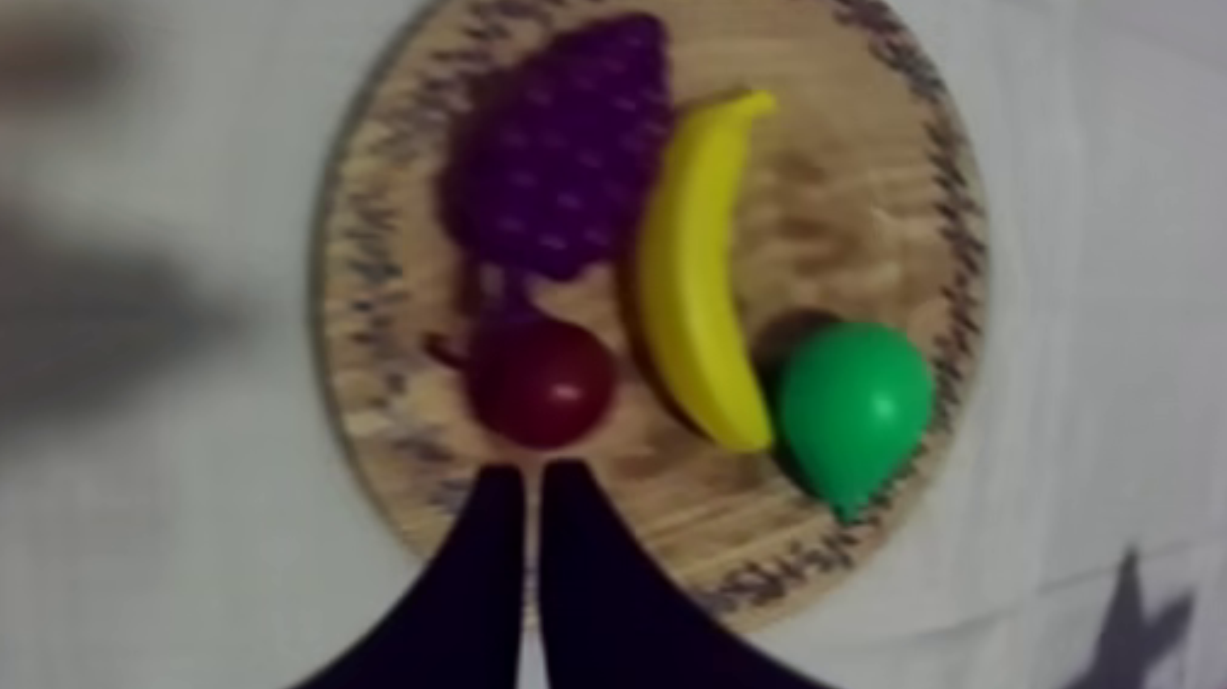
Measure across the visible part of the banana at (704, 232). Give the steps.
True span ≈ 13.3 cm
Edges: (701, 430), (706, 105)
Span in pixels = √((706 - 701)² + (430 - 105)²) = 325 px
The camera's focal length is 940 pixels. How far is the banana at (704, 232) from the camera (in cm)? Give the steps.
Distance = focal length × true span / span in pixels = 940 × 13.3 / 325 = 38.5 cm
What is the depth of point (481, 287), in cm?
36.8
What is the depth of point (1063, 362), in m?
0.478
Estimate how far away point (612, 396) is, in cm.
35.0
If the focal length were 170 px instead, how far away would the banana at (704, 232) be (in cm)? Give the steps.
Distance = focal length × true span / span in pixels = 170 × 13.3 / 325 = 7.0 cm
